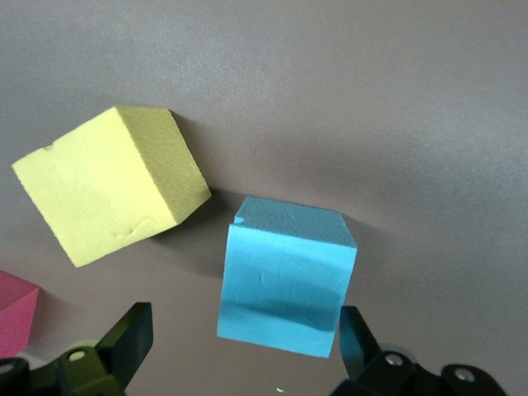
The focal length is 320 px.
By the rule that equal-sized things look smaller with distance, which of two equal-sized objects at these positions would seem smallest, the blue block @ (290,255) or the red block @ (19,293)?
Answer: the red block
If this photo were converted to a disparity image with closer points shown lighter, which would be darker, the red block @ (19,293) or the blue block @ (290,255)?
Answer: the red block
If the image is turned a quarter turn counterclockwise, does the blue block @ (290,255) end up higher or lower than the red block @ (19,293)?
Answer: higher
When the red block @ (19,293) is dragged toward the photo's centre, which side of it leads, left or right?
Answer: right
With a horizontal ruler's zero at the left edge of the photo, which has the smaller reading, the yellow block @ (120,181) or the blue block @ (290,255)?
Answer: the yellow block
